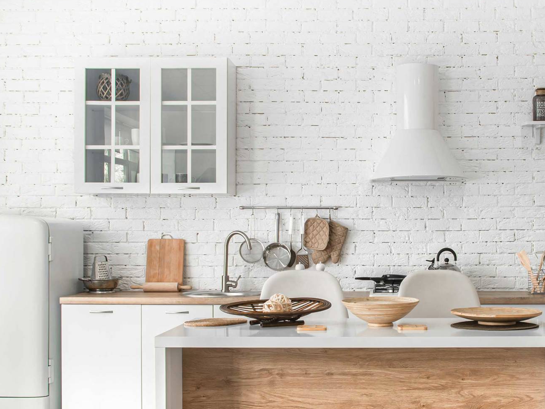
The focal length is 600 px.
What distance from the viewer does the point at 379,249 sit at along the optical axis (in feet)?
12.6

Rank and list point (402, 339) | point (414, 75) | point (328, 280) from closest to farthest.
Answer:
1. point (402, 339)
2. point (328, 280)
3. point (414, 75)

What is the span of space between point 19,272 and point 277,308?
1.95 metres

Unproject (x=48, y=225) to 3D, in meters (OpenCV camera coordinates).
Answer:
(-1.26, 0.12, 3.69)

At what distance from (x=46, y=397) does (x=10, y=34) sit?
2315mm

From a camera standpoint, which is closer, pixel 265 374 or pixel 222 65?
pixel 265 374

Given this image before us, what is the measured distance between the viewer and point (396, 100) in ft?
12.3

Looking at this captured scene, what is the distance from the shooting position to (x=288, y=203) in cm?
394

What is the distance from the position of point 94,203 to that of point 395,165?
6.50 feet

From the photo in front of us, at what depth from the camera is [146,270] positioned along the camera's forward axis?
13.3 ft

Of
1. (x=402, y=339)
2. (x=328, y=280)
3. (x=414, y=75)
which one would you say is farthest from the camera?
(x=414, y=75)

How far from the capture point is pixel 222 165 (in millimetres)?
3717

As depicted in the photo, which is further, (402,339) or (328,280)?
(328,280)

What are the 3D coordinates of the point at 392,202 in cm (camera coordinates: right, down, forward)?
(78, -1, 383)

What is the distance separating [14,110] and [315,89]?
6.44ft

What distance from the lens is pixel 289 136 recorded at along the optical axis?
3.94 meters

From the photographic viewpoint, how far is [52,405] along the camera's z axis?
12.0 ft

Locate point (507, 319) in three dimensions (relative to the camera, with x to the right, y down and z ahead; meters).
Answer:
(0.82, 0.40, 2.01)

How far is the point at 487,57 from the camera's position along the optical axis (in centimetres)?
373

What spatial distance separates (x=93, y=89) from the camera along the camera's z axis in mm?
3868

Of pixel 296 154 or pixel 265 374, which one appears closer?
pixel 265 374

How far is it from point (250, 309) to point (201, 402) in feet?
1.22

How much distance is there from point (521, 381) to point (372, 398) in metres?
0.53
